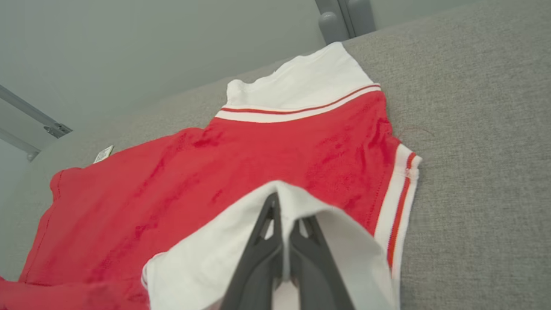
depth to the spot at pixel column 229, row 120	28.3cm.
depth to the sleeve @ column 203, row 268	12.8cm.
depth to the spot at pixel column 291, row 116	25.3cm.
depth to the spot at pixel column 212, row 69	71.5cm.
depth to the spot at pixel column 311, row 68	29.8cm.
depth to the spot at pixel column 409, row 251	15.6cm.
